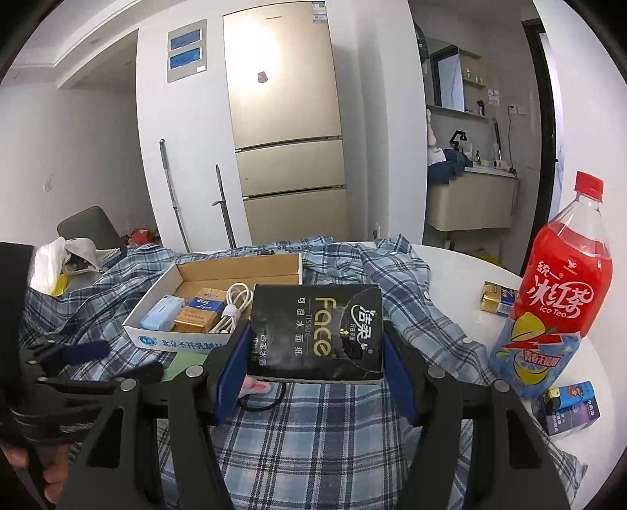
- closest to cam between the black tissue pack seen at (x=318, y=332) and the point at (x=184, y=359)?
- The black tissue pack seen at (x=318, y=332) sits closer.
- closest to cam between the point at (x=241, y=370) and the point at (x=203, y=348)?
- The point at (x=241, y=370) sits closer.
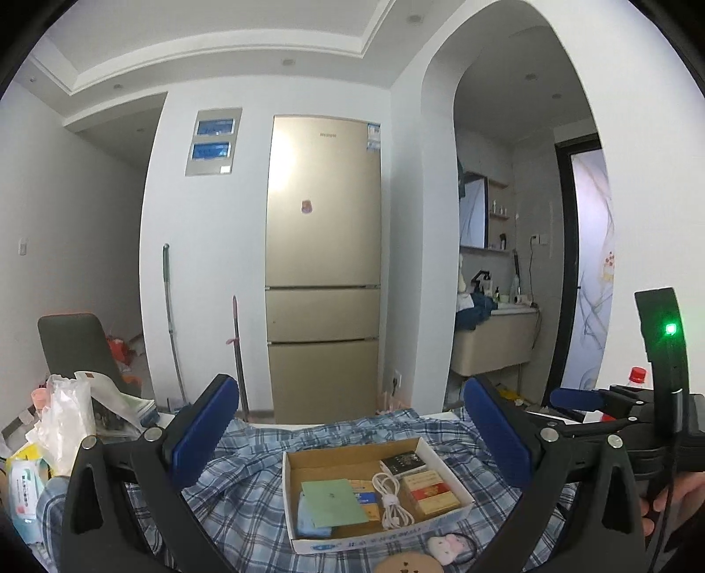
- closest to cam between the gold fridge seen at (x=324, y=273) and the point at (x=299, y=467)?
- The point at (x=299, y=467) sits closer.
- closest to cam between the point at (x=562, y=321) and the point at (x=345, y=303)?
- The point at (x=345, y=303) sits closer.
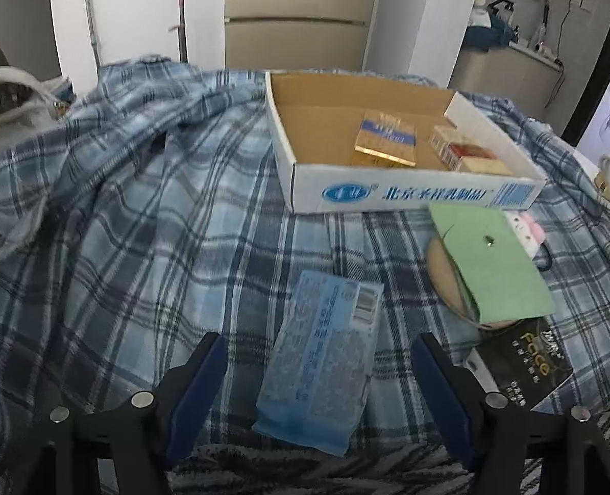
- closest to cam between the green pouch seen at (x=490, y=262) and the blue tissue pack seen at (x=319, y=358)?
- The blue tissue pack sits closer.
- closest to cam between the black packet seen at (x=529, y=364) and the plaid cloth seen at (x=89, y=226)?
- The black packet sits closer.
